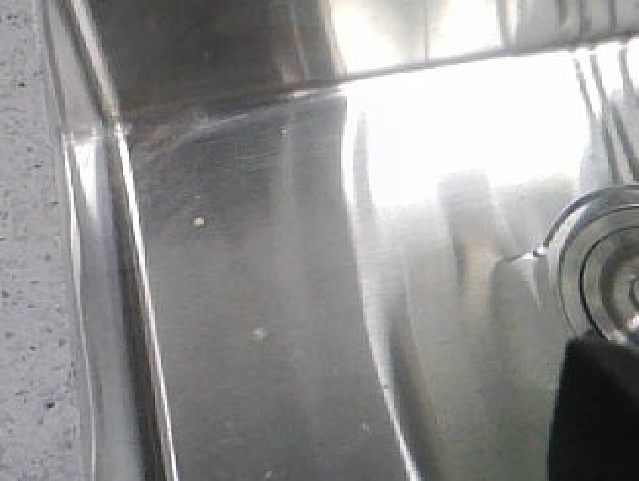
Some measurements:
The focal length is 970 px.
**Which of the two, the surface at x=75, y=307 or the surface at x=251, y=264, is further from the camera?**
The surface at x=251, y=264.

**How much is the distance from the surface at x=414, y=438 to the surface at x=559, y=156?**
Approx. 19.2 cm.

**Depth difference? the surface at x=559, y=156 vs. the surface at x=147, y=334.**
Approx. 7.7 cm.

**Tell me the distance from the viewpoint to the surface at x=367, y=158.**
Approx. 56.3 cm.

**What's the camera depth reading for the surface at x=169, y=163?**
Approx. 54.9 cm.

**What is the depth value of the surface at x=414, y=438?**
Approx. 49.7 cm.

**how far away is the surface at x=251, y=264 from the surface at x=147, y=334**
Approx. 6.9 cm.

